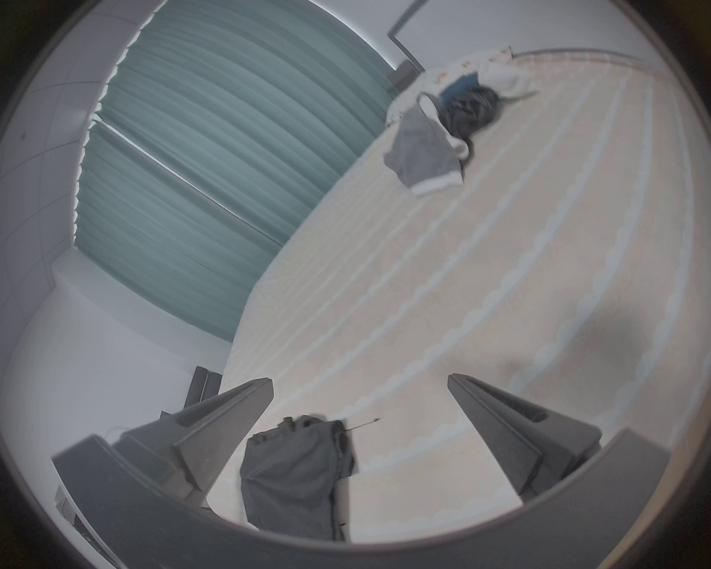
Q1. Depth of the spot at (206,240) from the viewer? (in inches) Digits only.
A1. 57.7

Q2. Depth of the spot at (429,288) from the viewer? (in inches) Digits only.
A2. 9.6

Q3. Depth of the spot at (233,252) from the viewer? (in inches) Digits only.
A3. 63.0

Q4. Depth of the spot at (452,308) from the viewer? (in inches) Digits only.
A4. 8.1

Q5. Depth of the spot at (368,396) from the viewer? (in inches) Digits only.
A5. 8.9

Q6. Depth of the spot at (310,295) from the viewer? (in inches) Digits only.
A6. 20.0

